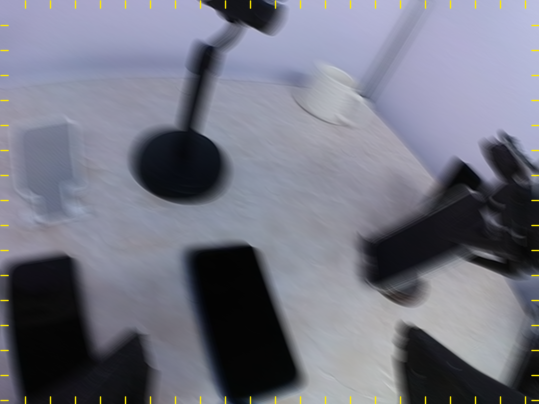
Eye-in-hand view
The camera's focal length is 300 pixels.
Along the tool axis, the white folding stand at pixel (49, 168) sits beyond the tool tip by 15.3 cm.
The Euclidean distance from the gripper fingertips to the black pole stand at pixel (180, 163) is 26.6 cm.
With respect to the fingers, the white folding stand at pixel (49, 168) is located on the left.
